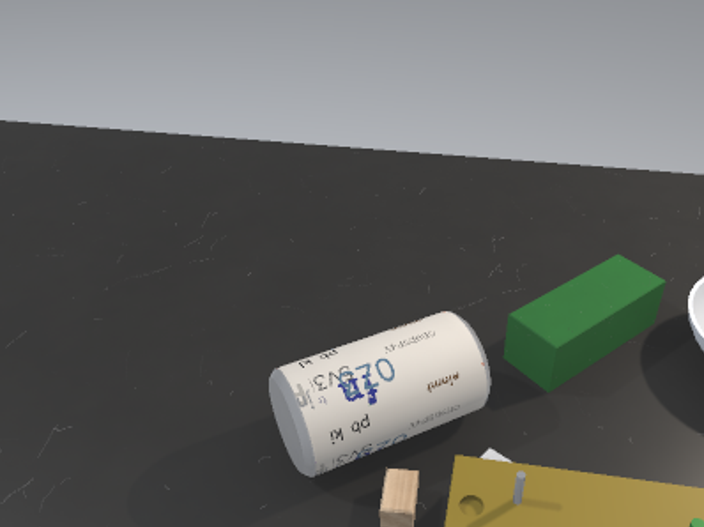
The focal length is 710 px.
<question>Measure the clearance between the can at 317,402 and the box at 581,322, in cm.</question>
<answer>approximately 4.3 cm</answer>
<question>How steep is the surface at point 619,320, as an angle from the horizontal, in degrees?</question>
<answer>approximately 89 degrees</answer>
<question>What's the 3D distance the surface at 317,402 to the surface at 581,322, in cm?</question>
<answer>approximately 18.9 cm</answer>
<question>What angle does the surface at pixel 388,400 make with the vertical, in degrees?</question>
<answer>approximately 36 degrees</answer>
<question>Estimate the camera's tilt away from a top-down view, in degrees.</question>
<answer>approximately 54 degrees</answer>
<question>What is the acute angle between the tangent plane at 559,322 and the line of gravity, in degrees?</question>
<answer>approximately 90 degrees</answer>
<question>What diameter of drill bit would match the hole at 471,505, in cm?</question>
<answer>approximately 1.2 cm</answer>
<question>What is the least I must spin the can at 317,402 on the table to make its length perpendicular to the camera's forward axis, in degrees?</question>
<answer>approximately 24 degrees</answer>
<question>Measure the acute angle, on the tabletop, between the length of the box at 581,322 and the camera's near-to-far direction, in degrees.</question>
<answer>approximately 57 degrees</answer>
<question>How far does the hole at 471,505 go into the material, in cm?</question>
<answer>approximately 0.3 cm</answer>
